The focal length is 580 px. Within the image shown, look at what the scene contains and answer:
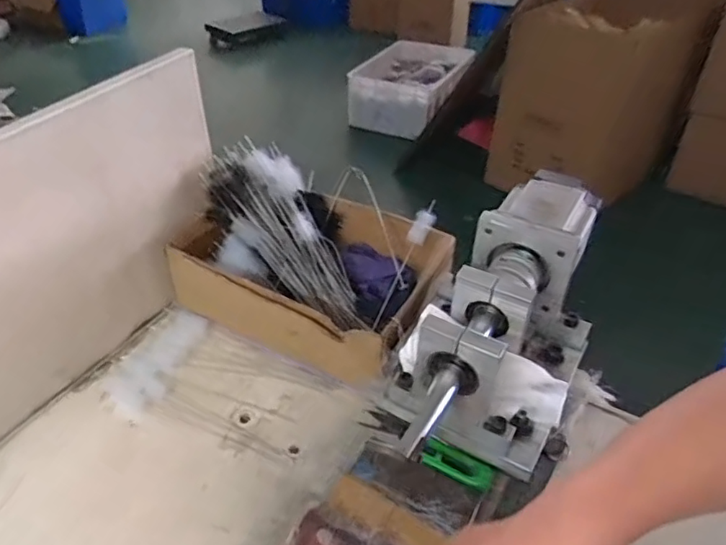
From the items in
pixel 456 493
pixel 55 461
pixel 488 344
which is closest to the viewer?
pixel 488 344

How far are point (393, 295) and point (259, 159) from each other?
233 millimetres

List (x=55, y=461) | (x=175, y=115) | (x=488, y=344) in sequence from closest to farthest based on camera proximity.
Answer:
(x=488, y=344) < (x=55, y=461) < (x=175, y=115)

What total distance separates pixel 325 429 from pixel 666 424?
30.7 centimetres

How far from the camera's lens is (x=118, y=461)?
1.755 ft

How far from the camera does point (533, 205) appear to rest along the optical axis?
544 millimetres

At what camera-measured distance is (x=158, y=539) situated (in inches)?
19.10

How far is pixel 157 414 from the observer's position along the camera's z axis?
1.869 feet

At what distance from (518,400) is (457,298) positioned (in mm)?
96

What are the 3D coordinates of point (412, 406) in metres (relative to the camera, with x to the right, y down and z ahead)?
(0.040, 0.113, 0.495)

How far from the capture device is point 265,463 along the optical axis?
53.9 centimetres

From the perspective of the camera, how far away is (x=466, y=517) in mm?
465

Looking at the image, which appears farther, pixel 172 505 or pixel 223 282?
pixel 223 282

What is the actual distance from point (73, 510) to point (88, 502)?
0.014 metres

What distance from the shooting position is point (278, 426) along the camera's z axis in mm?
570

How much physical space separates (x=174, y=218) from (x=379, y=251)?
24.9cm

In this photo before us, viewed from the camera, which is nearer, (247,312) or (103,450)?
(103,450)

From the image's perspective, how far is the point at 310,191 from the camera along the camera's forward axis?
725 millimetres

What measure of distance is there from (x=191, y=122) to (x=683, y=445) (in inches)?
21.53

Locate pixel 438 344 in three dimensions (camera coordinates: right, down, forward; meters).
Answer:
(0.055, 0.053, 0.433)

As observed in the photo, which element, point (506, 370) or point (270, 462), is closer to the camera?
point (506, 370)

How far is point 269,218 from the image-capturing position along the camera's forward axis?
672 mm

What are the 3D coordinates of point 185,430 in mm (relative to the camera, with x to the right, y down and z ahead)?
(-176, 156, 561)
